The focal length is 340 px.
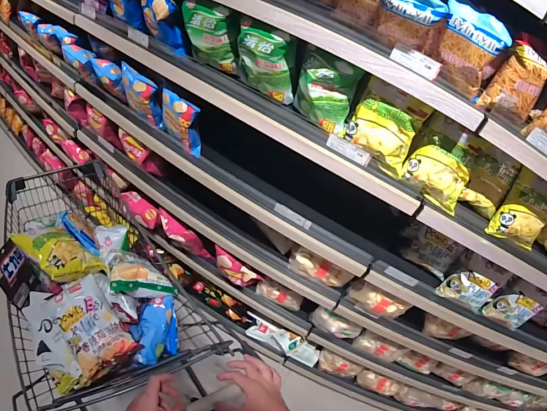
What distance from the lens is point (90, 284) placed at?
0.682 m

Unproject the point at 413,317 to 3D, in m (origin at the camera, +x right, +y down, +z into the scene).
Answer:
(0.447, 0.387, 1.019)

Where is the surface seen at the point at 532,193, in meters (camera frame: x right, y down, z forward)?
(0.591, -0.004, 0.620)

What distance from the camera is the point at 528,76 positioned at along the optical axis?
0.456m

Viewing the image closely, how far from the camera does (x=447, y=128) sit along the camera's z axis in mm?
637

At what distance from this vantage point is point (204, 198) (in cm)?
114.3

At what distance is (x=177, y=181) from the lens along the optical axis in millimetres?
1141

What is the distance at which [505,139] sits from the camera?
53.0 cm

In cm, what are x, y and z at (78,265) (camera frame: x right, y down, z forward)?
(-45.0, 15.3, 68.8)

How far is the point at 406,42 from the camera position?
52.5cm

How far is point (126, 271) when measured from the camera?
0.730 meters

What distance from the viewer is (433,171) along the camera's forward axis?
667 mm
